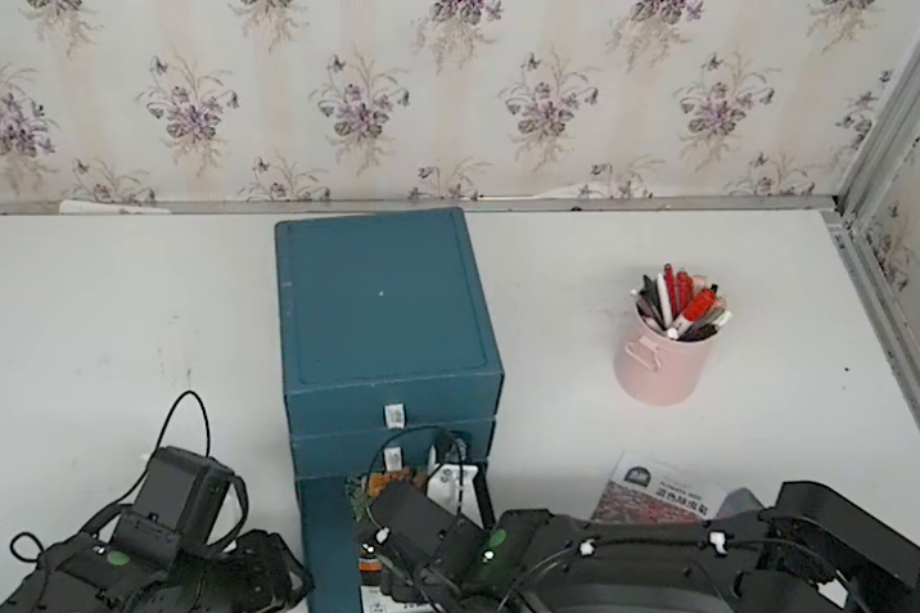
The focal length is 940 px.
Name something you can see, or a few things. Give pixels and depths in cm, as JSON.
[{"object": "pink pen cup", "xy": [659, 369], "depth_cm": 97.3}, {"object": "red and black pens", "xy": [670, 300], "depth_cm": 100.1}]
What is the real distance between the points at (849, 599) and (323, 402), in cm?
42.9
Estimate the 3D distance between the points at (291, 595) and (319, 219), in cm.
34.6
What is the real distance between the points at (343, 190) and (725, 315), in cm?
52.1
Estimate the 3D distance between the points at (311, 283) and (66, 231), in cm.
51.1
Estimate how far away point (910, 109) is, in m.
1.136
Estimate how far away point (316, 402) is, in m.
0.804
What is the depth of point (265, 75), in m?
1.118
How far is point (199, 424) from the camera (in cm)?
78.7
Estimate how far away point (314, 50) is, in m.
1.099
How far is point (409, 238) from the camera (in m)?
0.889
